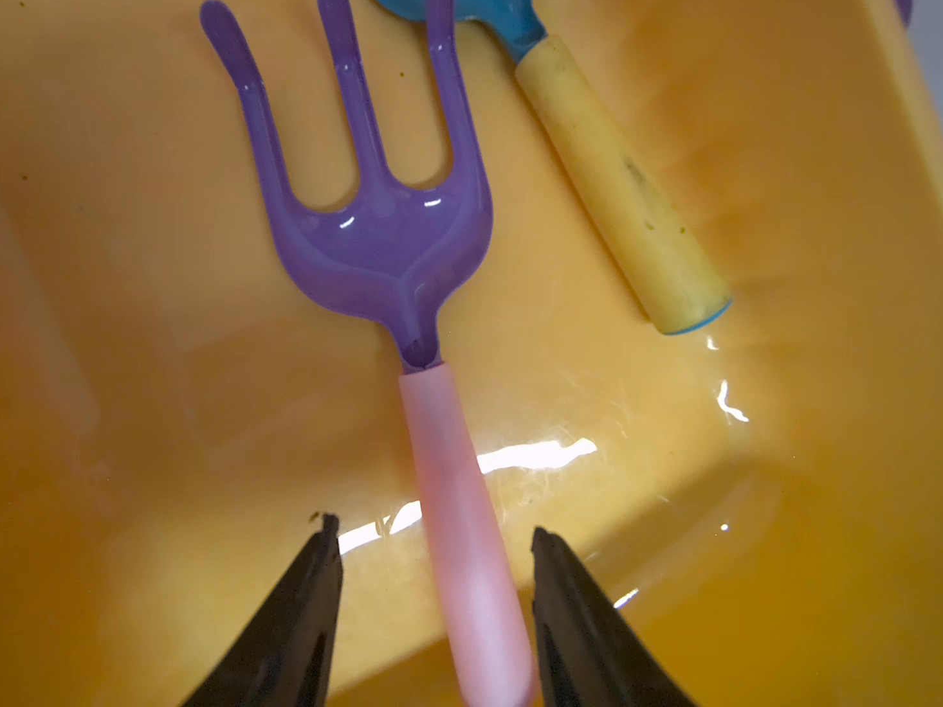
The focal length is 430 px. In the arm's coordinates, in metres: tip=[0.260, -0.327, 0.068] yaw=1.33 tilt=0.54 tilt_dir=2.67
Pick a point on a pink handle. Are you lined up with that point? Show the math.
Pink handle: pixel (475, 585)
Where the gripper would land: (412, 492)
Offset right in the image ~ 0.018 m
Offset up in the image ~ -0.022 m
Image right, in the arm's axes = (cos(yaw), sin(yaw)) = (cos(1.33), sin(1.33)) = (0.238, 0.971)
Image up, in the arm's axes = (-sin(yaw), cos(yaw)) = (-0.971, 0.238)
Move = offset right * image right + offset up * image up = 0.018 * (0.238, 0.971) + (-0.022) * (-0.971, 0.238) = (0.026, 0.012) m
Target = tip + move = (0.260, -0.327) + (0.026, 0.012) = (0.286, -0.315) m
Distance to move = sqrt(0.026**2 + 0.012**2) = 0.029 m
Lined up (within 0.02 m)? 0.029 >= 0.02, so no
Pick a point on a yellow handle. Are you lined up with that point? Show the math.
Yellow handle: pixel (677, 282)
Where the gripper would land: (412, 492)
Offset right in the image ~ 0.085 m
Offset up in the image ~ 0.063 m
Image right, in the arm's axes = (cos(yaw), sin(yaw)) = (cos(1.33), sin(1.33)) = (0.238, 0.971)
Image up, in the arm's axes = (-sin(yaw), cos(yaw)) = (-0.971, 0.238)
Move = offset right * image right + offset up * image up = 0.085 * (0.238, 0.971) + 0.063 * (-0.971, 0.238) = (-0.041, 0.098) m
Target = tip + move = (0.260, -0.327) + (-0.041, 0.098) = (0.219, -0.229) m
Distance to move = sqrt((-0.041)**2 + 0.098**2) = 0.106 m
Lined up (within 0.02 m)? 0.106 >= 0.02, so no
